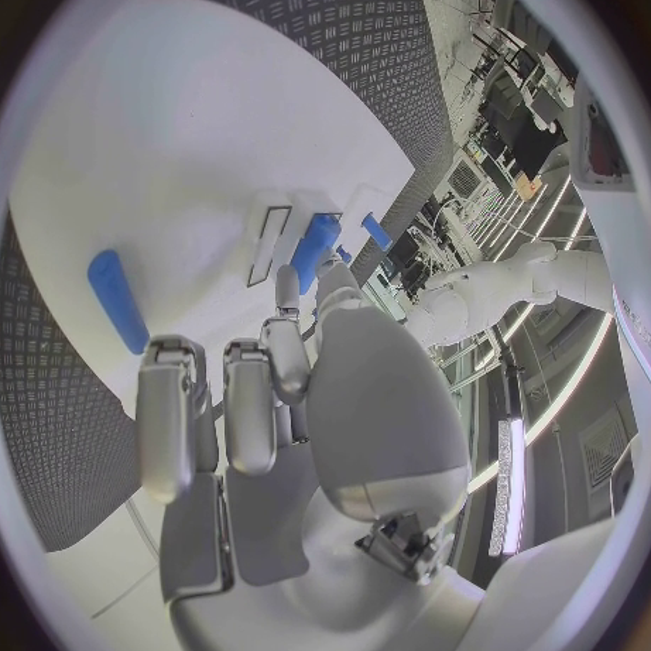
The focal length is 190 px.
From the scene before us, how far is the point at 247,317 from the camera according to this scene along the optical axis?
188mm

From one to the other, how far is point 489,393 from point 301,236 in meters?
2.573

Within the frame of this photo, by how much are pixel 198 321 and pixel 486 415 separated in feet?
8.181

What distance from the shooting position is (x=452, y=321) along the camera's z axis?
12.10 inches

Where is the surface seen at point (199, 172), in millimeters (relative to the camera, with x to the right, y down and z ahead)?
(-54, -54, 62)

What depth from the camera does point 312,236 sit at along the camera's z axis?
0.428ft

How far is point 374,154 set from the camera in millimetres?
150

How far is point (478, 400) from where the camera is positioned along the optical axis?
1633 mm

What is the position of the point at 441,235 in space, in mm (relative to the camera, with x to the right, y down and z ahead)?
(467, -293, 653)

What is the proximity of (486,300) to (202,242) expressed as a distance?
0.440 m

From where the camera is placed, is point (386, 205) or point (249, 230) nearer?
point (249, 230)

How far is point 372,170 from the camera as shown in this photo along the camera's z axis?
16.7 cm

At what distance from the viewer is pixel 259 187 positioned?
0.305ft

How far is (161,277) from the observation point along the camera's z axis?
0.078m

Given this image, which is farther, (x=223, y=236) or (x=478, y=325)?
(x=478, y=325)

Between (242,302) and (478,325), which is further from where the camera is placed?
(478,325)

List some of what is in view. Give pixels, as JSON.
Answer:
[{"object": "loose blue peg", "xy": [117, 301]}]

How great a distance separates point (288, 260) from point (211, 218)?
0.070 meters
